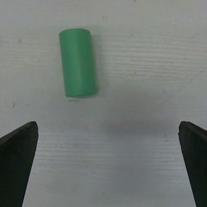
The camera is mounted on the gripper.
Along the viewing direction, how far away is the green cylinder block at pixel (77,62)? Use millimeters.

205 mm.

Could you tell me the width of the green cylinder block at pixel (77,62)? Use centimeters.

2.9 cm.

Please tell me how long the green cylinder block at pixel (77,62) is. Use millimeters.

60 mm.

